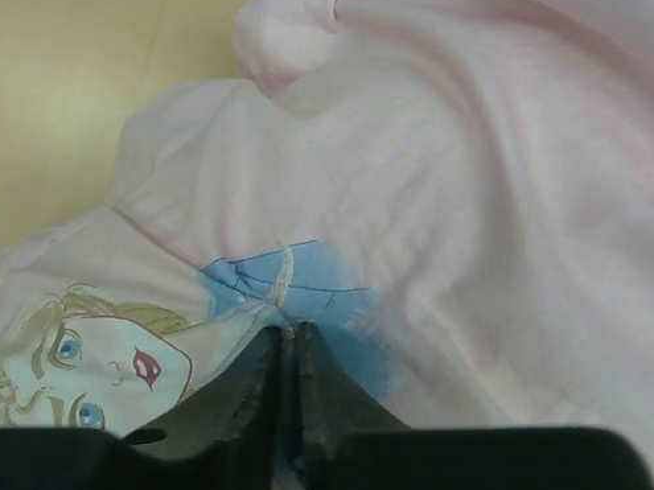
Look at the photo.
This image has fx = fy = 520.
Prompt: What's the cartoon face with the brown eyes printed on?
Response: The printed face has blue eyes, not brown, and it's on pale pink fabric.

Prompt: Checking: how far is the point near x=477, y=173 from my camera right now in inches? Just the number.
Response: 5.9

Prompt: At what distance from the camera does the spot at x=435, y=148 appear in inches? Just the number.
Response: 6.1

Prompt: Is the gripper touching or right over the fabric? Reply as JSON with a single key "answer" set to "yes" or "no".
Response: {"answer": "yes"}

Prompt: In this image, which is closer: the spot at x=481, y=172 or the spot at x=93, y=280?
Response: spot at x=481, y=172

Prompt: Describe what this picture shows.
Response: A dark gripper is at a crumpled pale pink cloth printed with a blonde, blue-eyed cartoon character in blue, lying on a light tan surface.

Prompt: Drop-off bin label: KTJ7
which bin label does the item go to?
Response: Bin KTJ7

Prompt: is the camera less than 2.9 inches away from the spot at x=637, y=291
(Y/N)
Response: N

